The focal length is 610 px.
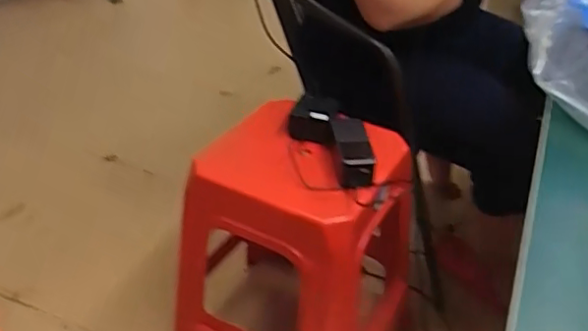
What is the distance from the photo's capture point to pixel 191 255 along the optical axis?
1076 mm

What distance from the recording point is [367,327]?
1.257 meters

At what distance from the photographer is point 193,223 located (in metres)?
1.039

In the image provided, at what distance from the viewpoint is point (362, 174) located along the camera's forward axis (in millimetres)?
955

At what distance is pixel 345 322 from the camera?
1015 mm

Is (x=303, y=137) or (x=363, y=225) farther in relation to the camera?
(x=303, y=137)

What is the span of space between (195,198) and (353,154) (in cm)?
27.2

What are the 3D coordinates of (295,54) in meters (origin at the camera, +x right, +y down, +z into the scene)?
(0.003, -0.226, 1.228)

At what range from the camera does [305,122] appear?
104.4 centimetres

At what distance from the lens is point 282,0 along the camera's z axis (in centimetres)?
116.7

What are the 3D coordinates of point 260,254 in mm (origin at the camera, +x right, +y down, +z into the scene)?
(-82, 220, 1514)

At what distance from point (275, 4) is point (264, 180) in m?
0.434

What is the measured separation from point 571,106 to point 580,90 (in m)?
0.030

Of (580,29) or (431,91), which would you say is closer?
(580,29)

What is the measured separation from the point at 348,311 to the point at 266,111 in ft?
1.266

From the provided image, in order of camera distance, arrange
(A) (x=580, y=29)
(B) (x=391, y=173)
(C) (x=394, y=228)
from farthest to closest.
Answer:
(C) (x=394, y=228) > (B) (x=391, y=173) > (A) (x=580, y=29)

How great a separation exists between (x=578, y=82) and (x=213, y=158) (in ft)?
1.846

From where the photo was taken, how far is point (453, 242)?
5.404ft

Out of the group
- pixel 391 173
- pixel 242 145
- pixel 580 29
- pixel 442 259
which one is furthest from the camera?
pixel 442 259

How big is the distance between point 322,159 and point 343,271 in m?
0.189

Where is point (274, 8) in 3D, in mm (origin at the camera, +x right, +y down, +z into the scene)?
(-38, -311, 1194)

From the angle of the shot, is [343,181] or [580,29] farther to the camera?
[343,181]

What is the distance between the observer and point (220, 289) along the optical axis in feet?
4.954
